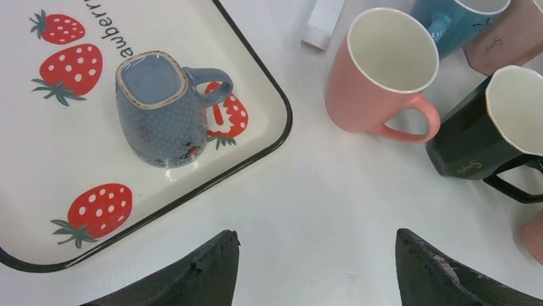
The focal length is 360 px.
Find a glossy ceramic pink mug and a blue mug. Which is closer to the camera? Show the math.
Glossy ceramic pink mug: at (385, 66), depth ≈ 34.6 cm
Blue mug: at (162, 105), depth ≈ 24.5 cm
Compare the depths: 24.5 < 34.6
Closer to the camera: blue mug
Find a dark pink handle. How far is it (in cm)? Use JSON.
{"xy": [417, 104], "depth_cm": 30.4}
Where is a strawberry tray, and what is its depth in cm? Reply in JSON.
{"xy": [61, 191], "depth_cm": 29.3}
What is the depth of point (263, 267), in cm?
32.2
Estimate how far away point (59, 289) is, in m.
0.28
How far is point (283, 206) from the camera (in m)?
0.34
